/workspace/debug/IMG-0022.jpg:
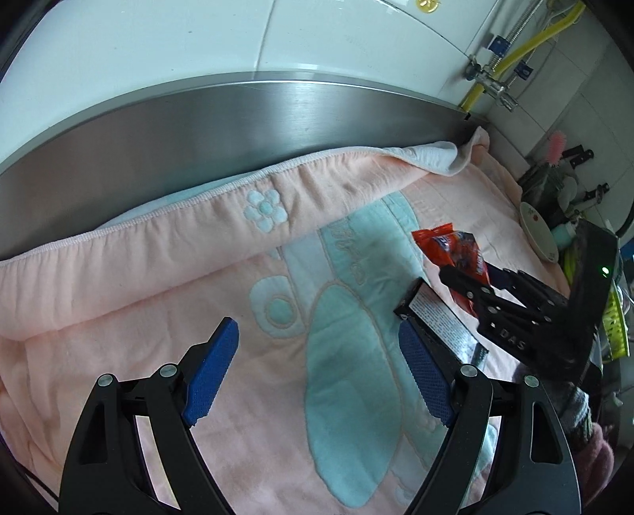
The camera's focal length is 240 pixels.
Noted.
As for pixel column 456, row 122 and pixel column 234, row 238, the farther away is pixel column 456, row 122.
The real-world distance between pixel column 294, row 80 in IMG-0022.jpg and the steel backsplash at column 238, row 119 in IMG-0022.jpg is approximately 6.0 cm.
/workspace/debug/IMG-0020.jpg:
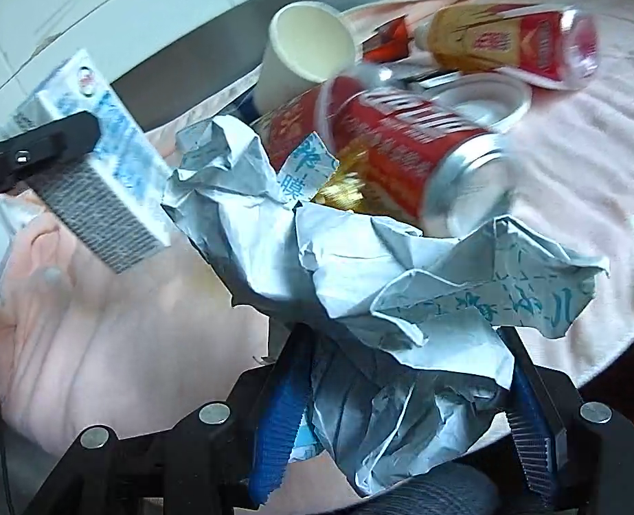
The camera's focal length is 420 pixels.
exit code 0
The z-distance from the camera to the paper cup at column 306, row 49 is 28.0 cm.
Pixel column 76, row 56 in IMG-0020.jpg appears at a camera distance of 17.9 cm.
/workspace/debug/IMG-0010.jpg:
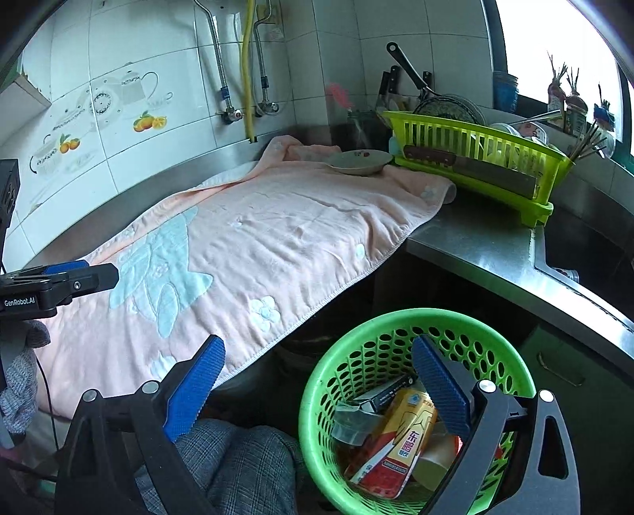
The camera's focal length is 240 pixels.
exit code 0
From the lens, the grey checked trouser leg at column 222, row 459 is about 24.7 cm away.
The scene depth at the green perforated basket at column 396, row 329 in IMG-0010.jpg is 29.1 cm.
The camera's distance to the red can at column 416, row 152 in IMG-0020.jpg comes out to 18.9 cm.
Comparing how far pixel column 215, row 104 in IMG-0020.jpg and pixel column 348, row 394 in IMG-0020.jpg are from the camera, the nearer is pixel column 348, row 394 in IMG-0020.jpg.
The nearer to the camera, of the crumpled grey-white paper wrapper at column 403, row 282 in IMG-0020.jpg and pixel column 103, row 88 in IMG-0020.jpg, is the crumpled grey-white paper wrapper at column 403, row 282 in IMG-0020.jpg.
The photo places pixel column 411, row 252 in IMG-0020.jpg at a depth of 9.0 cm.
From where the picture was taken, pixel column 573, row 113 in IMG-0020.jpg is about 24.9 cm away.
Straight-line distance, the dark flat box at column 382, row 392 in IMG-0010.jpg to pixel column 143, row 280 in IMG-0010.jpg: 41.9 cm.
